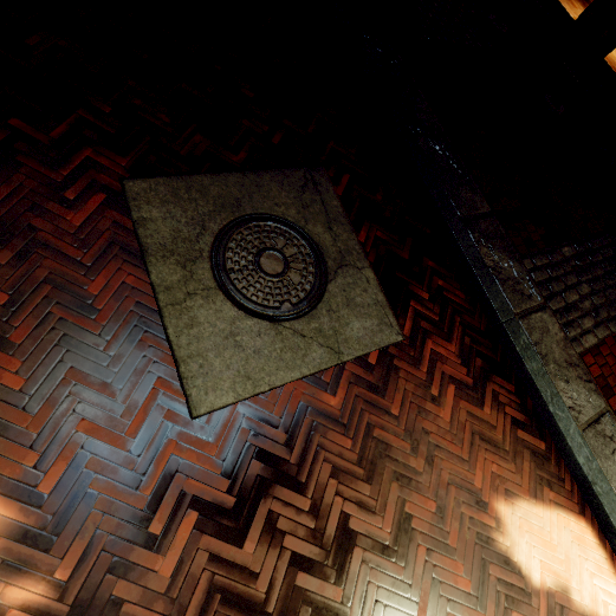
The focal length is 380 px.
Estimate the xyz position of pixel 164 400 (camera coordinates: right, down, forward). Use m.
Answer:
(-1.00, 0.64, 2.63)

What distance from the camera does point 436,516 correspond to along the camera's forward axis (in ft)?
10.3

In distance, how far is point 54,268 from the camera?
265cm

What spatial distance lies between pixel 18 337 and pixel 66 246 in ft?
2.40

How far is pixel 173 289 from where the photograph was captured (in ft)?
9.62

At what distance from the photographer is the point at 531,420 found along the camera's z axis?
3914 millimetres

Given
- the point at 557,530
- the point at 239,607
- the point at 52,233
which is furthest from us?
the point at 557,530

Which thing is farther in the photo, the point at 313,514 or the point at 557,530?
the point at 557,530

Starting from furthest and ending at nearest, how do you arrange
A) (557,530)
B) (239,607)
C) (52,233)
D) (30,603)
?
(557,530), (52,233), (239,607), (30,603)

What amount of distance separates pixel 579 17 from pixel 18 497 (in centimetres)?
998

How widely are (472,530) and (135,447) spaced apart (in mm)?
2736

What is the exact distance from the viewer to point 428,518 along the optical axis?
309 cm

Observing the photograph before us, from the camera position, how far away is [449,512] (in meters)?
3.18

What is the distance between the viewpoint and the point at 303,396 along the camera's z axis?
3043mm

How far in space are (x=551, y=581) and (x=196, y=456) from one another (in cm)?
317

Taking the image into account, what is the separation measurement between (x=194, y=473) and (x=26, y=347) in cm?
137

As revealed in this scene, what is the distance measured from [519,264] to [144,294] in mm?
4168

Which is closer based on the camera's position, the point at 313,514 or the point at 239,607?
the point at 239,607

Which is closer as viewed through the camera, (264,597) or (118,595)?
(118,595)

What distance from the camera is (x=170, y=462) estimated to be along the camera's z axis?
2511mm

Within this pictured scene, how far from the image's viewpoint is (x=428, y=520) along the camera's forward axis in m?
3.08

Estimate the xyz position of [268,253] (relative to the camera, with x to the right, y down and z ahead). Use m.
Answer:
(-0.36, -0.50, 3.40)

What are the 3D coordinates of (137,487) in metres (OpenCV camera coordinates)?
(-1.08, 1.13, 2.39)
